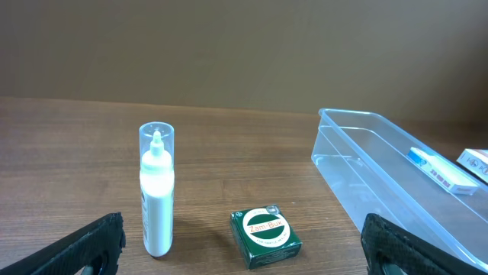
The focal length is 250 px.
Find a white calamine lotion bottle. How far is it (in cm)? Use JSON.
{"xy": [156, 132], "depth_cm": 21.1}
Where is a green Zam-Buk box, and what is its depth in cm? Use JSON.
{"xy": [268, 241], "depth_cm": 27.1}
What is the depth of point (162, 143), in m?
0.210
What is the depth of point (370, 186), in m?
0.320
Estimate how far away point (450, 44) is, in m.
0.658
